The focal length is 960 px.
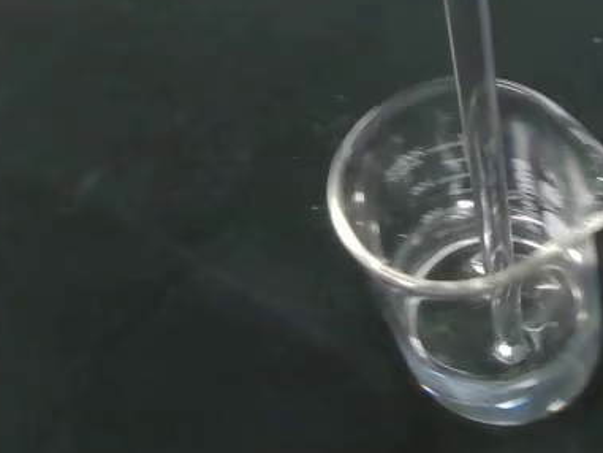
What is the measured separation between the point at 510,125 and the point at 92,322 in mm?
189

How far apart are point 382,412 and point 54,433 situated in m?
0.123

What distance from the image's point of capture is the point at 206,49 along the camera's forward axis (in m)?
0.445

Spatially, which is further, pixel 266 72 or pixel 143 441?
pixel 266 72

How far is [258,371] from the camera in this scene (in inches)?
13.88

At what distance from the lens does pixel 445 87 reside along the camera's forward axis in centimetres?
27.5

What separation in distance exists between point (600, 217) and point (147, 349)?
189 mm

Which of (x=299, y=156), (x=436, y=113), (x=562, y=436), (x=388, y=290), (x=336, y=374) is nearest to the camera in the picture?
(x=388, y=290)

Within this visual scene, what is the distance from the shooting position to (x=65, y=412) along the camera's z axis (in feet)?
1.196

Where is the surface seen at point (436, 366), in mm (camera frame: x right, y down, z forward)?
(40, 42, 297)

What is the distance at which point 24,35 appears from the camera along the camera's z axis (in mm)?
485

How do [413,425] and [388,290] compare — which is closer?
[388,290]

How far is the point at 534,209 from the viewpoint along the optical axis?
31.2cm

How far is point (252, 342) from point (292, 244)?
0.140ft

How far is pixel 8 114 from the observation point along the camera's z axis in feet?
1.501

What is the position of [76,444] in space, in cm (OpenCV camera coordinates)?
(-8.2, 8.0, 35.6)

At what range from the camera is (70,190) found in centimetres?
42.2
